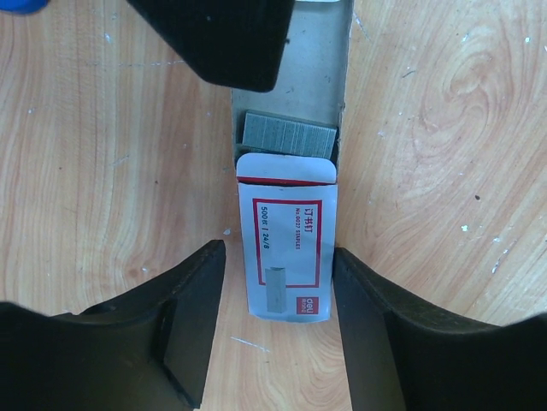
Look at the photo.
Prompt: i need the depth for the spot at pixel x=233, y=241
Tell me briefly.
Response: Looks like 15.6 centimeters.

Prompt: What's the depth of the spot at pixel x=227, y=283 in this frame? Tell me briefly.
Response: 16.7 centimeters from the camera.

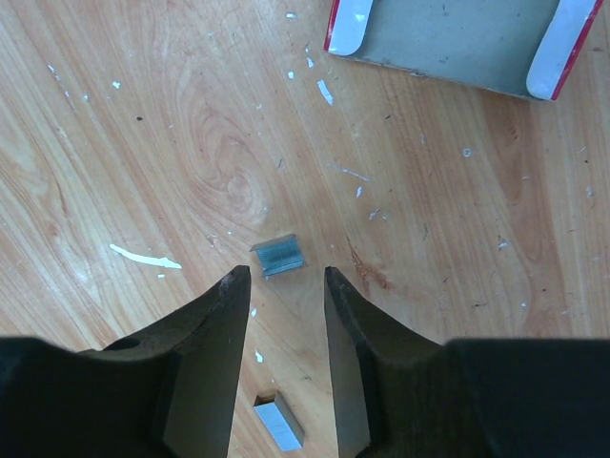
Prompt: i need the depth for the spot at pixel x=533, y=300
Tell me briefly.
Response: Looks like 14.9 centimeters.

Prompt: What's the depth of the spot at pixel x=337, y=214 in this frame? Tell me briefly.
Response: 14.7 centimeters from the camera.

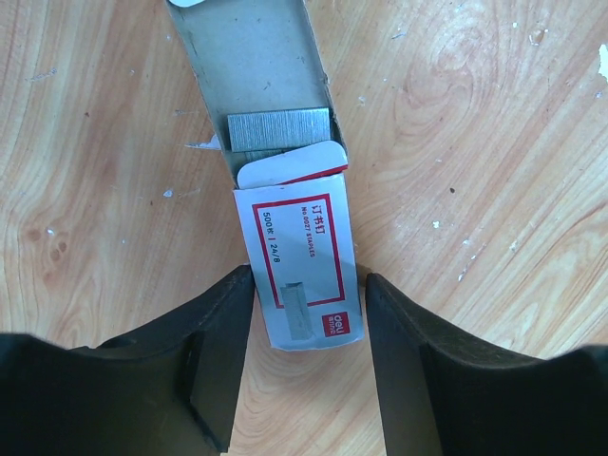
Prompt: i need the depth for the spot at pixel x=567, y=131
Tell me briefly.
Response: Looks like 13.0 centimeters.

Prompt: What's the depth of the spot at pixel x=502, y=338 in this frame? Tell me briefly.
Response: 16.2 centimeters from the camera.

